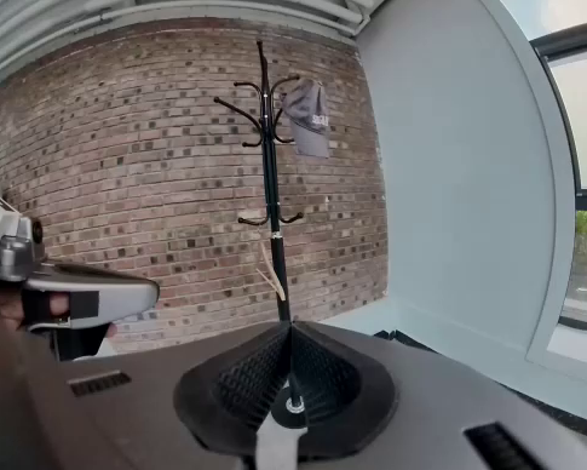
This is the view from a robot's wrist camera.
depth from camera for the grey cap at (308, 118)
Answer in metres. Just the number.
0.488
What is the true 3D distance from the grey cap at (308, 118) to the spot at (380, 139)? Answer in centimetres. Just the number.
110.4
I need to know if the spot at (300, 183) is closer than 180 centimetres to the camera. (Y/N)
Y
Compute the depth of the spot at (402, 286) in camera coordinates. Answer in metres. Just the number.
1.280
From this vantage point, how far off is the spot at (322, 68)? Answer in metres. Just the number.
1.074
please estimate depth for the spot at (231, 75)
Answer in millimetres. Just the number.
865
